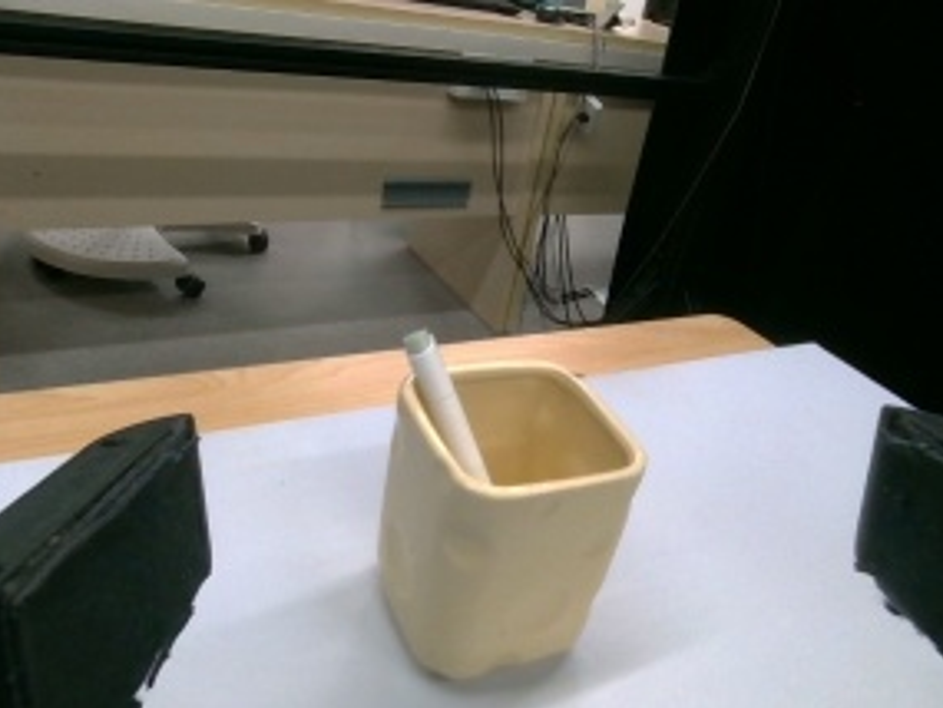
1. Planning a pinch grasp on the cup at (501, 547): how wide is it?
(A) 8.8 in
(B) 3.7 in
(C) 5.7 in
(B) 3.7 in
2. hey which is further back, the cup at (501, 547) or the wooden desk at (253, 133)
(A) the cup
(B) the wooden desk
(B) the wooden desk
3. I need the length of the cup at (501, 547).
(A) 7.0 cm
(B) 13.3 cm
(B) 13.3 cm
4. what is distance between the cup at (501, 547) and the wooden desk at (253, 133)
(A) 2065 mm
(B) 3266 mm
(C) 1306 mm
(C) 1306 mm
